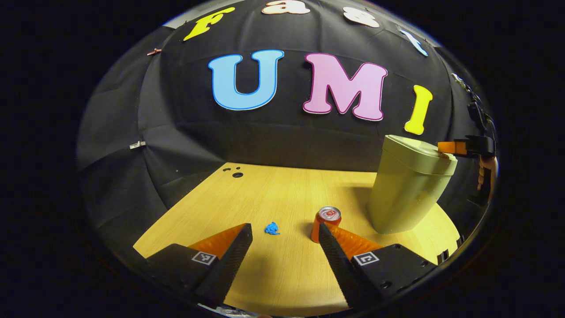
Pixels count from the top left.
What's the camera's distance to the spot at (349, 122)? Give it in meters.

0.537 m

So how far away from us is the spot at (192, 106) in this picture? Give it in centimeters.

56.5 cm

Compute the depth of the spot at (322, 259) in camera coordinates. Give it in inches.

10.2 in

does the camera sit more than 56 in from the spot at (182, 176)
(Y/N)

N

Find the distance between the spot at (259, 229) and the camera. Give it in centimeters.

36.7 cm

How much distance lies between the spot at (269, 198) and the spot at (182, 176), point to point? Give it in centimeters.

58.8 cm

